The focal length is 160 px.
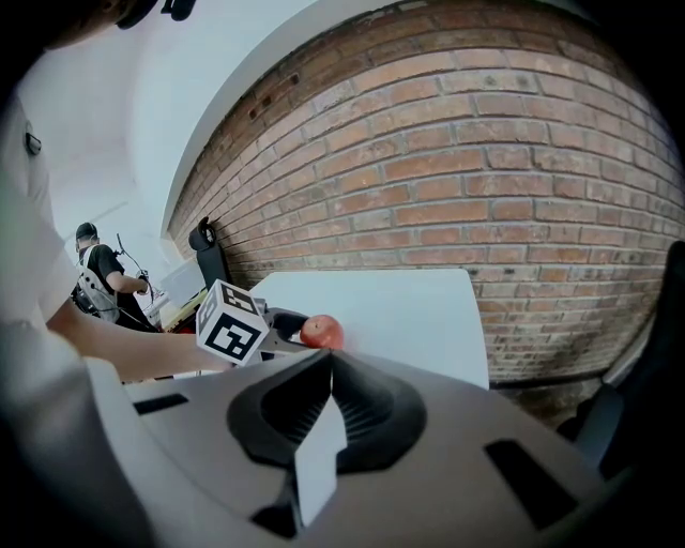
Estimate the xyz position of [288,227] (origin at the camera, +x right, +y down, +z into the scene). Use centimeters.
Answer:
(-19.1, -17.2, 58.0)

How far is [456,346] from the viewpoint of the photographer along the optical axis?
0.23 metres

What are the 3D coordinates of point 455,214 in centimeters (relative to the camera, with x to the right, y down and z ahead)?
(27.8, -14.1, 32.8)

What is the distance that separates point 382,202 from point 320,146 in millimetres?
230

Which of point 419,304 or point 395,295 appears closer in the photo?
point 419,304

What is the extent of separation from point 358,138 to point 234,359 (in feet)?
1.63

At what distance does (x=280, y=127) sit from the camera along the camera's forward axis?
0.37 meters

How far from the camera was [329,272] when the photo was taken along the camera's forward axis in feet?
1.98

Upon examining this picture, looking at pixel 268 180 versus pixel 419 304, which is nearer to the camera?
pixel 419 304

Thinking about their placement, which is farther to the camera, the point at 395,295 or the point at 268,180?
the point at 268,180

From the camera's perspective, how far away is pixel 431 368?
21.5cm

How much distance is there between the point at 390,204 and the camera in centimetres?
38.9

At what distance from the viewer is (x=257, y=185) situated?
0.53 meters

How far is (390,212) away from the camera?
40.0 cm

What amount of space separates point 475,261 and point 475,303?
146mm

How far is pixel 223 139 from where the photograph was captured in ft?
1.52

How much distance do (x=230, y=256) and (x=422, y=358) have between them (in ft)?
3.61

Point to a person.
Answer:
(103, 272)

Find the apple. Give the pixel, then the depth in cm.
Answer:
(320, 333), 25.9 cm
